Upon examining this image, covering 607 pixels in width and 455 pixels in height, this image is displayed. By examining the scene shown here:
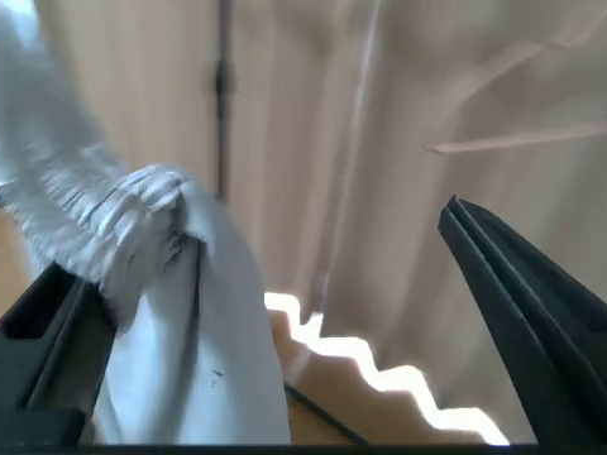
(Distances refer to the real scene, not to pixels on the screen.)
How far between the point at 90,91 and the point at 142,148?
0.218 m

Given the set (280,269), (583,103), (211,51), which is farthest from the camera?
(280,269)

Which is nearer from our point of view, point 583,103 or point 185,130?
point 583,103

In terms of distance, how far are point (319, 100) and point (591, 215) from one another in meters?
0.504

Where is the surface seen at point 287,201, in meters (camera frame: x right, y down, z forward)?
(-0.039, -0.063, 1.000)

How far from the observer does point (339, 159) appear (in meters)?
0.864

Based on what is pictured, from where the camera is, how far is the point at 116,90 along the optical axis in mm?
1083

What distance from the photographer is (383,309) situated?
3.444 ft

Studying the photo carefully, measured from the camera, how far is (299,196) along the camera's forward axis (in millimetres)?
978

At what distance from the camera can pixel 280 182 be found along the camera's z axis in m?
0.975

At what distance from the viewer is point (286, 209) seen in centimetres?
101.6

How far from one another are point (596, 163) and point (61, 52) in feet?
4.233

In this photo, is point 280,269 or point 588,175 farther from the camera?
point 280,269

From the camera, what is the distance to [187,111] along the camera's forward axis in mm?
997

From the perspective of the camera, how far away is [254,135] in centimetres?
94.3

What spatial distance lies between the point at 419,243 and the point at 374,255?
0.123 metres

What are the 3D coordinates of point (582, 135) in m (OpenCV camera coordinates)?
(0.413, -0.136, 0.647)

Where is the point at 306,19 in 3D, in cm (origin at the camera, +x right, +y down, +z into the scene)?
(0.5, -36.8, 72.8)

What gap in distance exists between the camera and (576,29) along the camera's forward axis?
57.9cm

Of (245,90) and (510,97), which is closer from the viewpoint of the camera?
(510,97)

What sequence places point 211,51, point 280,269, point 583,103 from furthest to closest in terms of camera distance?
point 280,269
point 211,51
point 583,103

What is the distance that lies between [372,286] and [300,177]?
0.323 m

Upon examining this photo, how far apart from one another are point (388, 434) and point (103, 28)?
3.957 feet
